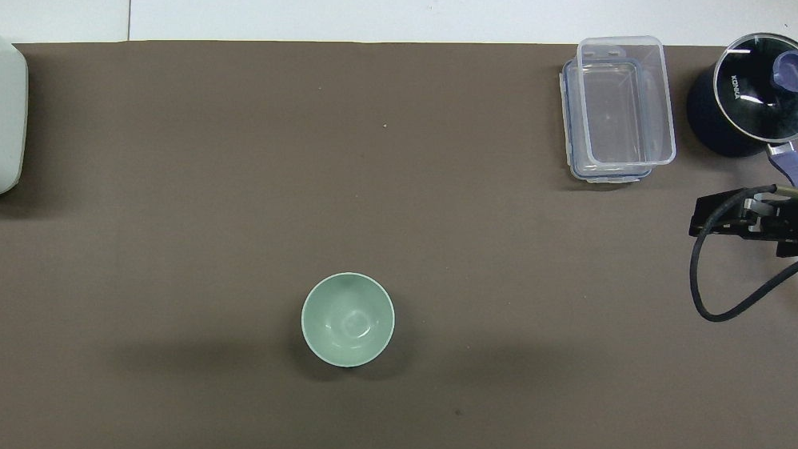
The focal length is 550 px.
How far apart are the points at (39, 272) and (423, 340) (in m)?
0.61
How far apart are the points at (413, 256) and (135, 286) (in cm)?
43.7
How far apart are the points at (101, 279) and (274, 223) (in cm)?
28.0
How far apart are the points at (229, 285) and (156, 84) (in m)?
0.35
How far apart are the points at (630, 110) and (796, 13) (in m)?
0.34
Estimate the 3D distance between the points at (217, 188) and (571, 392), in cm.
63.9
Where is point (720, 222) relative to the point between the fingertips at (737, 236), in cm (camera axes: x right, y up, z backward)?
-6.7, 0.7, 7.6
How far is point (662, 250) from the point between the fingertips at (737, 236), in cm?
31.7
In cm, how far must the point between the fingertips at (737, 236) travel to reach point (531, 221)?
33.7
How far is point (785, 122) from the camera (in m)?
0.87
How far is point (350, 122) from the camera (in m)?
0.89
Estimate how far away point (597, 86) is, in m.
0.89
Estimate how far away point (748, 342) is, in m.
0.84
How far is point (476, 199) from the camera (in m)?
0.87
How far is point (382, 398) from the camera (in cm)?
83.9
